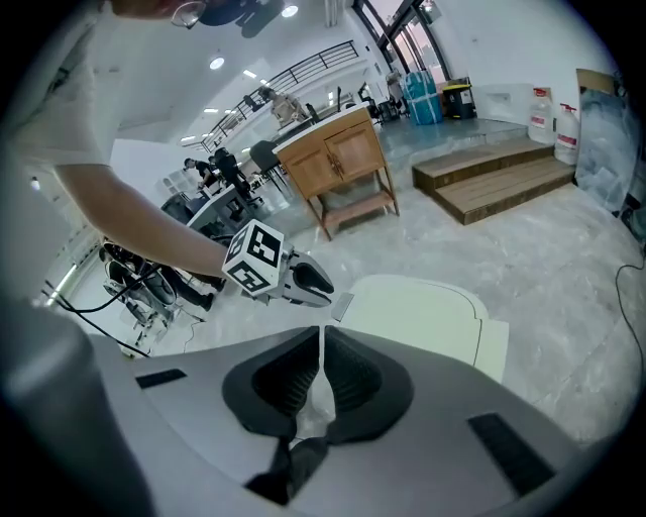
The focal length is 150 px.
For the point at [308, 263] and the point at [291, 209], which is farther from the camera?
The point at [291, 209]

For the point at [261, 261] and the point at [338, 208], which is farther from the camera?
The point at [338, 208]

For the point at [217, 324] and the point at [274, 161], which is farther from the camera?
The point at [274, 161]

